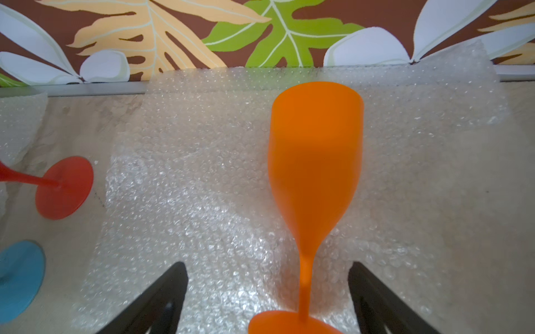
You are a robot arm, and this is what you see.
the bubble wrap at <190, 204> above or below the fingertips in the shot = above
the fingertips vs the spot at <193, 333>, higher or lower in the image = higher
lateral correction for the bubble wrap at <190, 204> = left
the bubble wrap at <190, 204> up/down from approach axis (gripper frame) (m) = 0.041 down
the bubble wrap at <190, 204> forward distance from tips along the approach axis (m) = 0.106
